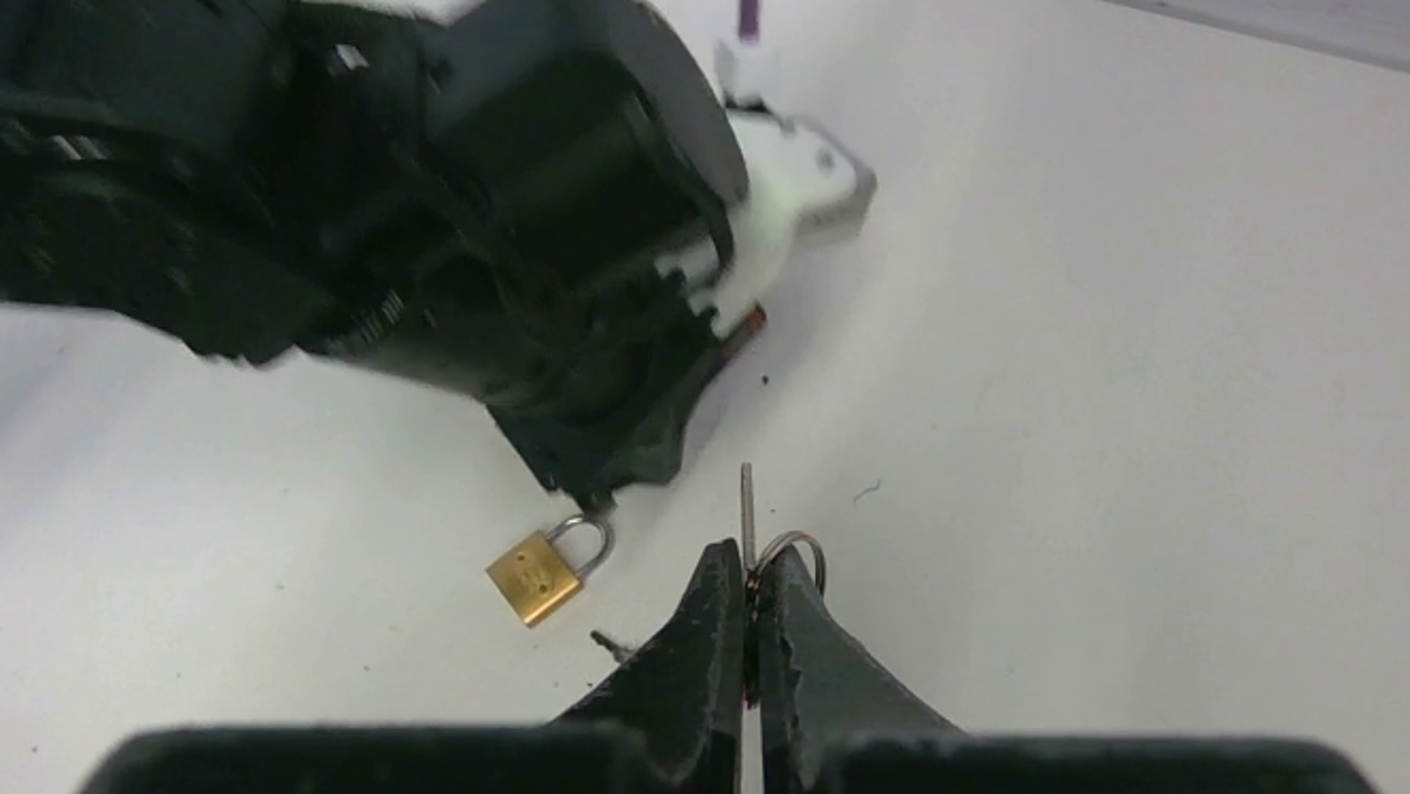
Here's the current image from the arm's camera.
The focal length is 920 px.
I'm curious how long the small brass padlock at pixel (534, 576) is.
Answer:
5.8 cm
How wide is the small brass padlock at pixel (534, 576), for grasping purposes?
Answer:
3.6 cm
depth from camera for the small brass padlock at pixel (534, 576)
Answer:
43.0 cm
